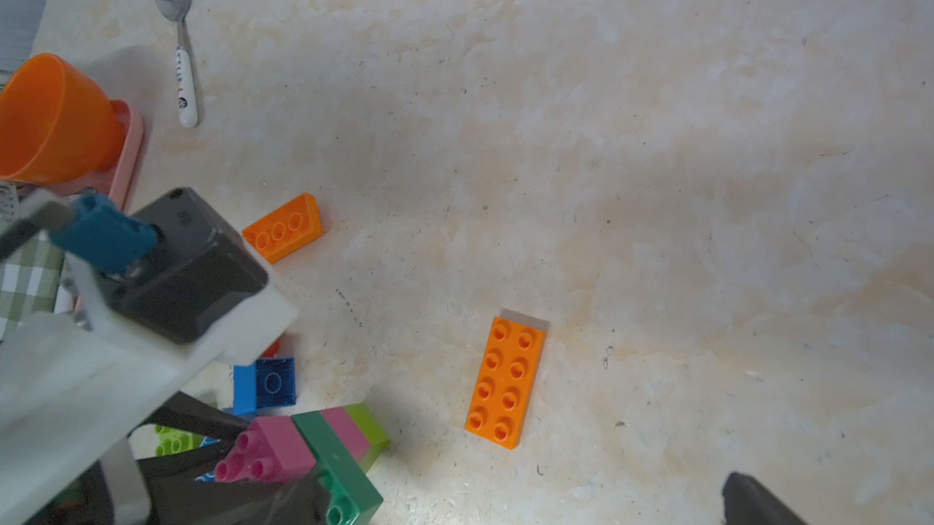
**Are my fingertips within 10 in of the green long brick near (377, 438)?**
Yes

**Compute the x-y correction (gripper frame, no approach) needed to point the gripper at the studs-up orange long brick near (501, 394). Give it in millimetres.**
14 mm to the left, then 87 mm down

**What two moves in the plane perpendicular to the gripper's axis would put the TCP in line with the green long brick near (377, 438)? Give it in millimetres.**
91 mm to the left, then 123 mm down

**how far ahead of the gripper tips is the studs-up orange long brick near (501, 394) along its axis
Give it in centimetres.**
Around 11.4 cm

